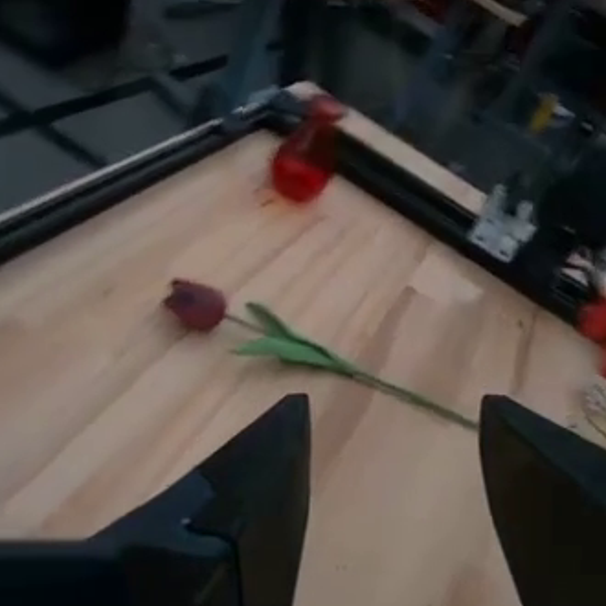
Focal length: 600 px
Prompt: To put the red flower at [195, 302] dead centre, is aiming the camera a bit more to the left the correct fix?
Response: yes

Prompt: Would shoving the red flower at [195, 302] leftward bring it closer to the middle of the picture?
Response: no

